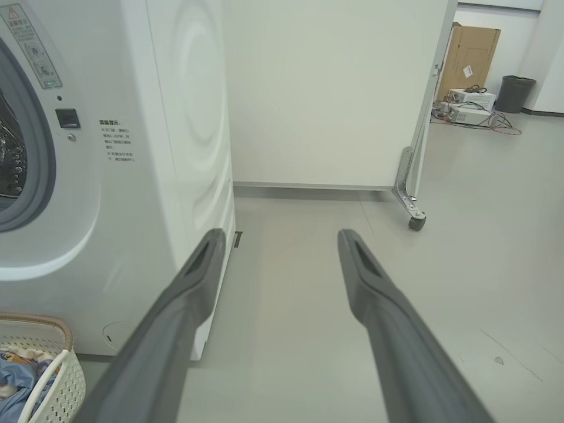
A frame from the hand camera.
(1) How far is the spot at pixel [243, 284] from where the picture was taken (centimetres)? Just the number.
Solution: 71.5
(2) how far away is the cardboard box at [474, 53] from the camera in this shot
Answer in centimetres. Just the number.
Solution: 332.3
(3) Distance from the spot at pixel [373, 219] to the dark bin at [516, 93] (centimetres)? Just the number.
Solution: 328.5
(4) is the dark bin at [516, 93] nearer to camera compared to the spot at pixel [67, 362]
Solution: No
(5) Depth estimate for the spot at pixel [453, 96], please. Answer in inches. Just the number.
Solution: 136.6
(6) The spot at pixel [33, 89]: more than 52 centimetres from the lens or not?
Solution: No
